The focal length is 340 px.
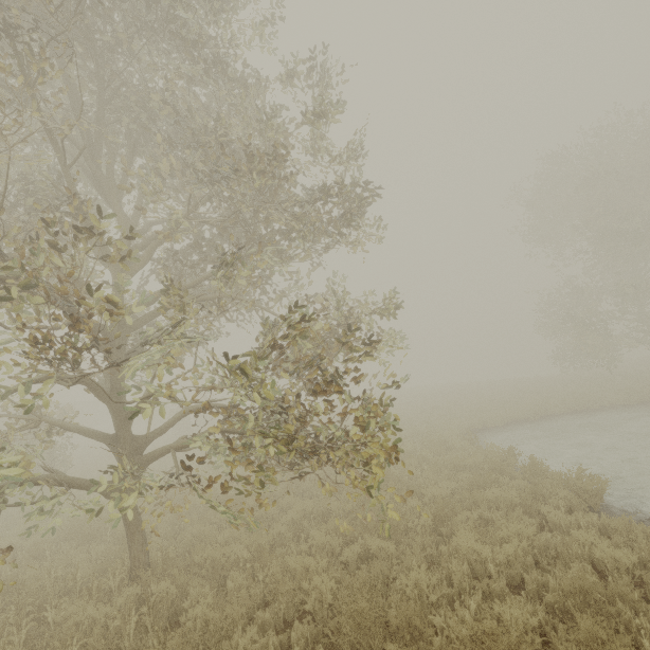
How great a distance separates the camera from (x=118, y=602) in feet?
17.8

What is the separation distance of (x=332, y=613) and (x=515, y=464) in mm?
8041

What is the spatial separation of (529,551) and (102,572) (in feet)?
27.7

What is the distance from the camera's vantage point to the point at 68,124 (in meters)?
4.22

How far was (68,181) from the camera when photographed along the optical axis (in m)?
6.38

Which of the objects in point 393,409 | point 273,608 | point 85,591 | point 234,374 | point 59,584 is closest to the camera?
point 234,374

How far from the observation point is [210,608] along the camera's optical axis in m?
4.83

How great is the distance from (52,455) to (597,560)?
19919 millimetres

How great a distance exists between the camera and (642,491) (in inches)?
323

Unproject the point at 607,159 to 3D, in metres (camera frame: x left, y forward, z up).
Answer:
(-19.32, 23.62, 11.34)

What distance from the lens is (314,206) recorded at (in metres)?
8.09

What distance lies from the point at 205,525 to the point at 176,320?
20.3 feet

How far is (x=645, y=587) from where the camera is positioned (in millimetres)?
4605

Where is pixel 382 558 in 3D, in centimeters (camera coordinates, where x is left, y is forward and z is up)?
(-102, 601, -417)

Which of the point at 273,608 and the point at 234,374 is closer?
the point at 234,374

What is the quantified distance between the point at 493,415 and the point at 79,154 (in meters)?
19.6

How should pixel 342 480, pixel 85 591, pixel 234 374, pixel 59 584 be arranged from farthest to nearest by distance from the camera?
pixel 342 480
pixel 59 584
pixel 85 591
pixel 234 374

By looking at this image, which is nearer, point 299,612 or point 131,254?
point 131,254

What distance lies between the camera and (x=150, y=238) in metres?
7.90

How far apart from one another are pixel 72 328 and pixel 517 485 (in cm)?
965

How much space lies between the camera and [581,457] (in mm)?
11079

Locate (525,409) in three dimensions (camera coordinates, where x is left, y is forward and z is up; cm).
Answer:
(-1098, 1868, -464)
